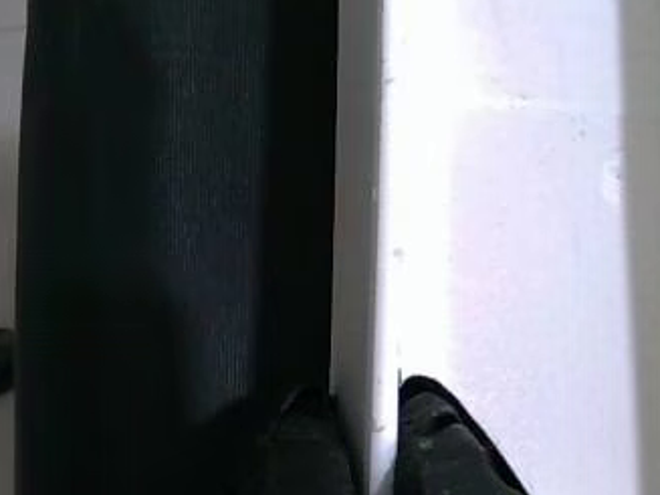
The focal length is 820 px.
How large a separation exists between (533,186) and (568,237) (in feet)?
0.04

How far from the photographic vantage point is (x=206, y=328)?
5.64 inches

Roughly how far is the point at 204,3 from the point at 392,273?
98 mm

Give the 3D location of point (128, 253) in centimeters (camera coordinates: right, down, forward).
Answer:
(-3.7, 0.1, 14.9)

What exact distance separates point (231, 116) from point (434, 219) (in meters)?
0.04

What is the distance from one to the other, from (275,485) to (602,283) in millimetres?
105

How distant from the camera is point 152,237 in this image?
5.79 inches

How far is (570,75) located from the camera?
0.569 feet

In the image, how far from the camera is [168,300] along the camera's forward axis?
0.15 m

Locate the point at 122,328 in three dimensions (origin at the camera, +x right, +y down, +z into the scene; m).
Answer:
(-0.038, 0.015, 0.145)

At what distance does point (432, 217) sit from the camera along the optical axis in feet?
0.50

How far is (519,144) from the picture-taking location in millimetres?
162

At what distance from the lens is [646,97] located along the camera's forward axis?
179mm

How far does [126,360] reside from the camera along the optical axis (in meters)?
0.14

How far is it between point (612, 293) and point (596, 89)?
0.04 m

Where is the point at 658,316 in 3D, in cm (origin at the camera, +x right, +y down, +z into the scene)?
(6.4, 1.4, 16.4)

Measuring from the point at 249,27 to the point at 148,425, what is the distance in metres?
0.08

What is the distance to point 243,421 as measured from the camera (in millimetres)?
139
